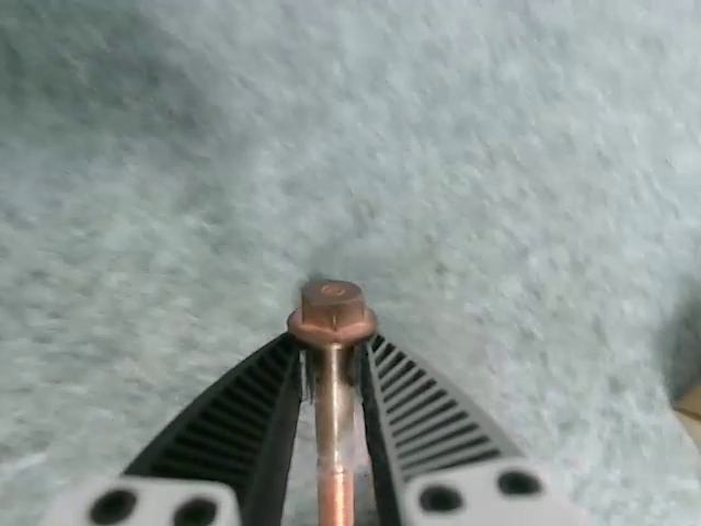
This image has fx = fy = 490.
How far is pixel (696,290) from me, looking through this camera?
25.2 centimeters
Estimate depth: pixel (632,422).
24.4 centimeters
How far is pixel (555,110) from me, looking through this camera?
23.1 centimeters
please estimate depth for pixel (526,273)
23.0 centimeters
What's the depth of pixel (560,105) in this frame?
23.1 centimeters
